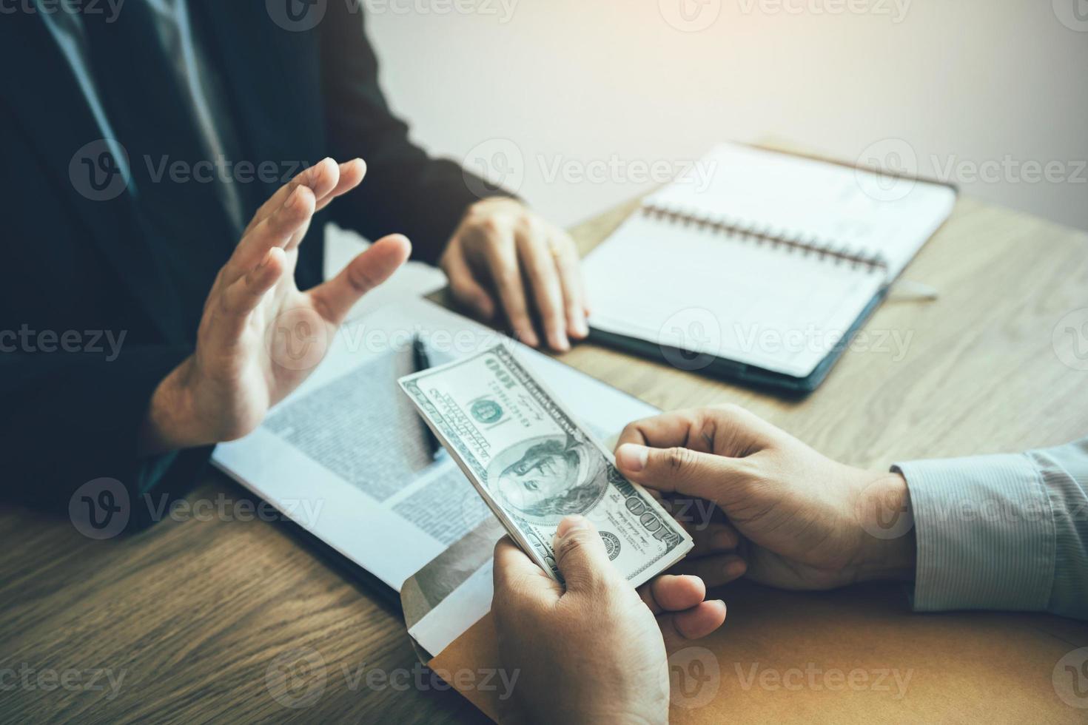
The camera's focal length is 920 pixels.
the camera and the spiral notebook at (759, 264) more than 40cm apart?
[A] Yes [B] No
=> [A]
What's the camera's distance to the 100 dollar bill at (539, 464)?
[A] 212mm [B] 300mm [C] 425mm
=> [C]
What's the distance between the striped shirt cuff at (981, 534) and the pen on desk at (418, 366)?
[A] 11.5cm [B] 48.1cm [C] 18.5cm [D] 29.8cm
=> [D]
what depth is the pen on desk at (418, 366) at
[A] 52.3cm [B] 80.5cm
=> [A]
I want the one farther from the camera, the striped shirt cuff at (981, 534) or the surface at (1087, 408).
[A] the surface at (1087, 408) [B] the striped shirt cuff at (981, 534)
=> [A]
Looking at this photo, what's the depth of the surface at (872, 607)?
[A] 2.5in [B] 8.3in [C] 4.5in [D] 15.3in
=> [D]
